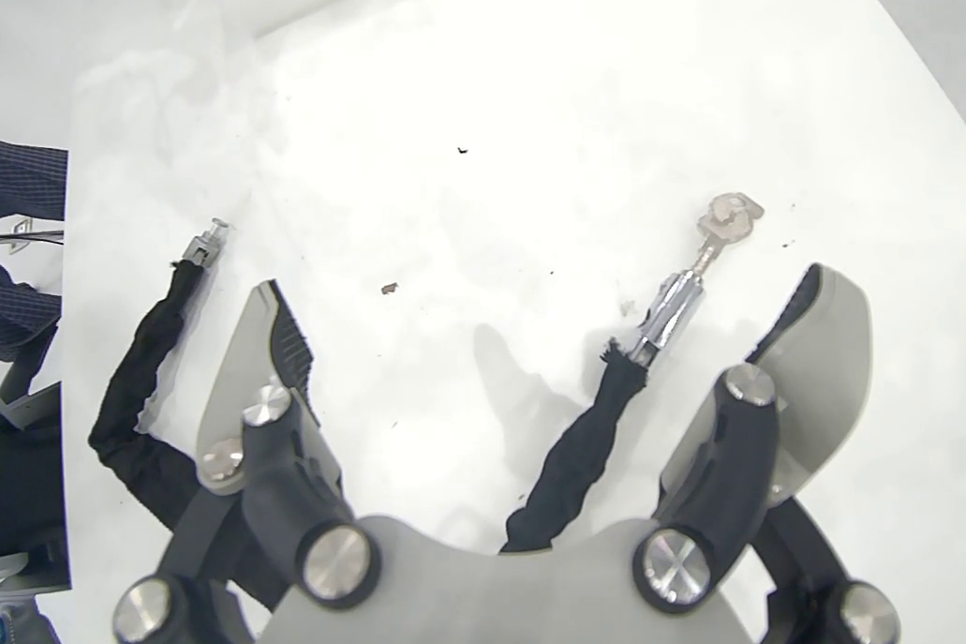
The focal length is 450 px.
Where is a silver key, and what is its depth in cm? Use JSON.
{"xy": [733, 214], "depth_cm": 21.7}
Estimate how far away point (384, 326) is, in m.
0.258
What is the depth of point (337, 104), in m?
0.309
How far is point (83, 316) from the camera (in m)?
0.336
